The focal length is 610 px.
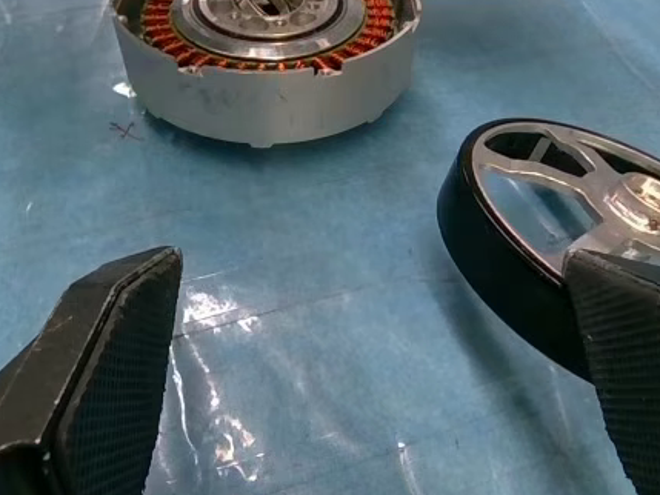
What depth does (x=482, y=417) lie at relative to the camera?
0.140 metres

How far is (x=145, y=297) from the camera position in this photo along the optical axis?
0.268ft

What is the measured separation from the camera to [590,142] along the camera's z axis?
0.563 feet

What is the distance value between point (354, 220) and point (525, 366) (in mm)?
61

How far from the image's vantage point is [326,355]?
0.148 m

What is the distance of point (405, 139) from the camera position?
19.7 cm

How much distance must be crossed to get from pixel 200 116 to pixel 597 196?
10.5 centimetres

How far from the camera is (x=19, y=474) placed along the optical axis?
5.6 centimetres

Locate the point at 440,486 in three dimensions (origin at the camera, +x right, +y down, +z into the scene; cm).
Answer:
(2.3, 5.0, 13.1)

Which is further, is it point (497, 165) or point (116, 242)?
point (116, 242)

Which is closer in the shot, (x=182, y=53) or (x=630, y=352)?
(x=630, y=352)

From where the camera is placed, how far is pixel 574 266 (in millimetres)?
101

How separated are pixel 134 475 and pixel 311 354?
2.93 inches

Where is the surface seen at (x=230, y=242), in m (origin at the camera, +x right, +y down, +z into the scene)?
(-0.028, -0.001, 0.169)

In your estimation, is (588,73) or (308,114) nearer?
(308,114)

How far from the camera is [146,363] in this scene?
8.2 centimetres

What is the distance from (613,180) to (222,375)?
10.4cm

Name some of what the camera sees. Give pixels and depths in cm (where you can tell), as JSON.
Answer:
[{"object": "housing", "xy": [266, 34], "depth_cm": 17.3}, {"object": "rotor", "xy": [622, 251]}]
